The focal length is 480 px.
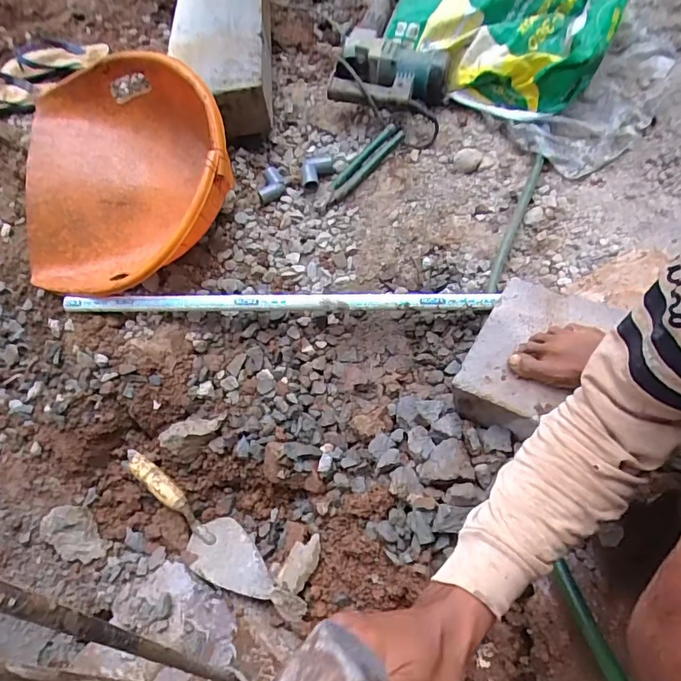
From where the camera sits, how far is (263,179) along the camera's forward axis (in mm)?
974

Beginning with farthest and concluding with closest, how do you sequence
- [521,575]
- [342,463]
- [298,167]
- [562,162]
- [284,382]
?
[298,167], [562,162], [284,382], [342,463], [521,575]

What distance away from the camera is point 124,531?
2.489ft

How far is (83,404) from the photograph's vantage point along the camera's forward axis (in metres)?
0.785

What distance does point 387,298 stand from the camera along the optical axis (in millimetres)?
786

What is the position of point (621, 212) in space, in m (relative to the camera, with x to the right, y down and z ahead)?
(0.491, -0.224, 0.833)

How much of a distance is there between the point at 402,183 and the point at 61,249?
649 millimetres

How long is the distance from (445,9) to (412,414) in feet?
3.053

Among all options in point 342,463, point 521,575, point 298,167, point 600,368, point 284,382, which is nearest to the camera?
point 521,575

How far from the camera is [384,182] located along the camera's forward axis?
943mm

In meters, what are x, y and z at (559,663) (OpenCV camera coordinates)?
(0.230, 0.339, 0.500)

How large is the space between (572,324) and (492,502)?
0.335m

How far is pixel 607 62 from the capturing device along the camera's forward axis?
907 mm

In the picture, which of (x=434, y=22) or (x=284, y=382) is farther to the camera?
(x=434, y=22)

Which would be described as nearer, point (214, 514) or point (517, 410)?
point (517, 410)

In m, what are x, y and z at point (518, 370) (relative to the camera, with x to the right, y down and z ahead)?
(0.228, 0.038, 0.611)

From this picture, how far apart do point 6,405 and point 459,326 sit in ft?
2.633

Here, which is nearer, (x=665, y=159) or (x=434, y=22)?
(x=665, y=159)

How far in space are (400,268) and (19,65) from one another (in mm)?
1121

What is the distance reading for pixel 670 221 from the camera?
2.593 ft

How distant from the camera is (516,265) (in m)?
0.845

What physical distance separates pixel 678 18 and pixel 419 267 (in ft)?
2.977

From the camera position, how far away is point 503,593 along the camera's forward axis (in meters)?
0.336
